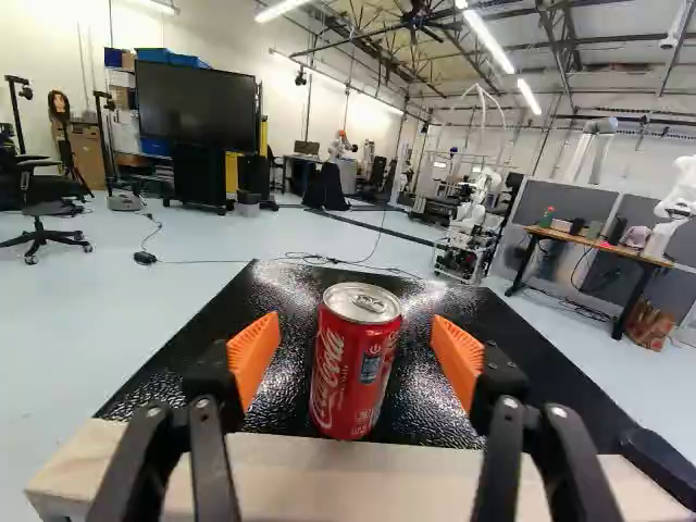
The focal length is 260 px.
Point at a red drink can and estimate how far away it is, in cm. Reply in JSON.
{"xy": [358, 364], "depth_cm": 16.2}
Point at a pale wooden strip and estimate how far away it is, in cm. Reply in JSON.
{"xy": [359, 469], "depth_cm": 17.4}
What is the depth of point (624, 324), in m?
2.226
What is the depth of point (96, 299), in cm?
155.9
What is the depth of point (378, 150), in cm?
728.3
